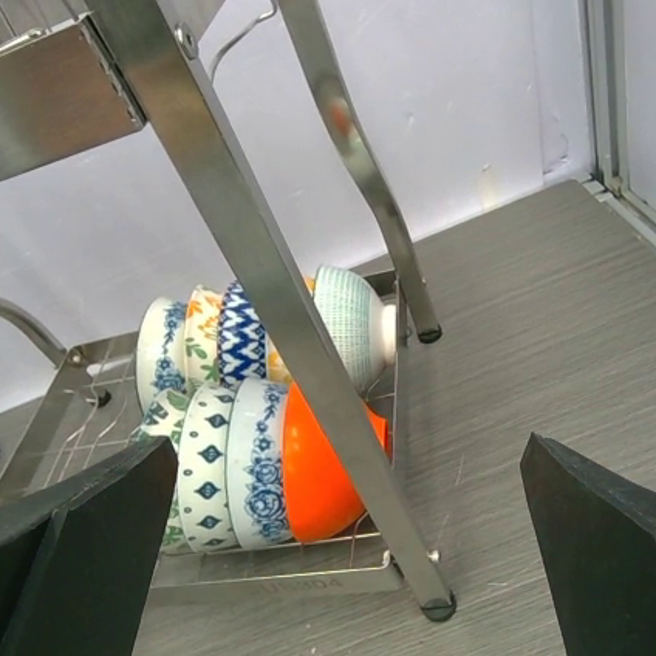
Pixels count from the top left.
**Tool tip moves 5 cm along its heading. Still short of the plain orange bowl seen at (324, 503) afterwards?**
yes

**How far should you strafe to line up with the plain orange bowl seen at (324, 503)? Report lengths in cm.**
1.6 cm to the left

